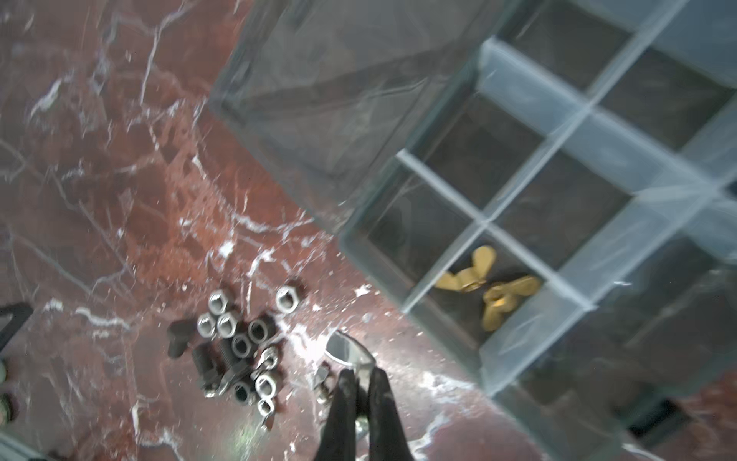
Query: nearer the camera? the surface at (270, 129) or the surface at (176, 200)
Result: surface at (270, 129)
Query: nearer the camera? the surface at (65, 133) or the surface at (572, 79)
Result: surface at (572, 79)
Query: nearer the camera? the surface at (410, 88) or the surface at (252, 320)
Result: surface at (410, 88)
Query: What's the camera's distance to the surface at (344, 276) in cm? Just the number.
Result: 24.3
